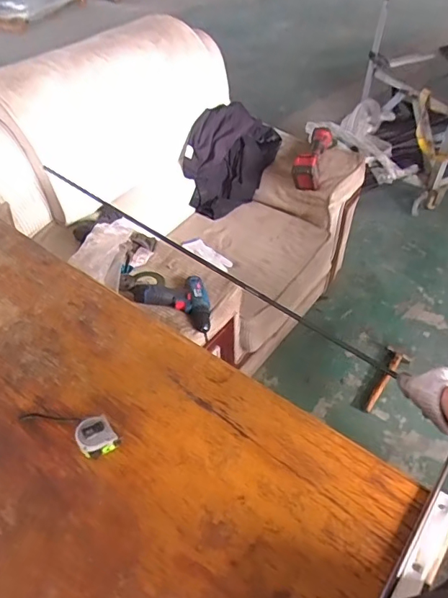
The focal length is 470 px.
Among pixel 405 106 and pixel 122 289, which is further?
pixel 405 106

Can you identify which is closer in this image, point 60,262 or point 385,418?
point 60,262

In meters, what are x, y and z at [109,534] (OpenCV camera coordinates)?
(-0.159, 0.327, 0.649)

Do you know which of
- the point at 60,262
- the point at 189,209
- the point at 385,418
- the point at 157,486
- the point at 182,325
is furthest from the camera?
the point at 189,209

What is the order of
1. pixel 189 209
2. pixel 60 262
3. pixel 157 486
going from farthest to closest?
pixel 189 209 → pixel 60 262 → pixel 157 486

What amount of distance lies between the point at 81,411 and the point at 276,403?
0.325 meters

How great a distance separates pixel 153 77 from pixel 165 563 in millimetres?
1546

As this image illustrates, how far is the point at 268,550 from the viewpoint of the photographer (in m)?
0.629

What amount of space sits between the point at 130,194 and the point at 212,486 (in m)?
1.278

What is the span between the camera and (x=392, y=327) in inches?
73.00

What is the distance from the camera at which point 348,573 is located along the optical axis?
23.95 inches

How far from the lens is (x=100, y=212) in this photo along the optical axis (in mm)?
1474

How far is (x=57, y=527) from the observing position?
2.157ft

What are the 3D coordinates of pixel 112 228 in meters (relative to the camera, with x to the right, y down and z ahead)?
(-0.300, -0.188, 1.250)

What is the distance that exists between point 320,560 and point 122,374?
0.430 m

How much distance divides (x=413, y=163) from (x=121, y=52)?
4.724 feet

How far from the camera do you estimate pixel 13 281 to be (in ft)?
3.266

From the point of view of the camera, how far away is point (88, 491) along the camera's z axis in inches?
27.23

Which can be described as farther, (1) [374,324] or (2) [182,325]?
(1) [374,324]

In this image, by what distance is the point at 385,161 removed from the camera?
2.166m

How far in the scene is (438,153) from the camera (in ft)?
7.469

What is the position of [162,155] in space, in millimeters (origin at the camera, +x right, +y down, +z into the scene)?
(-223, -519, 1693)

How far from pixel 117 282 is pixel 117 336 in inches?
16.67
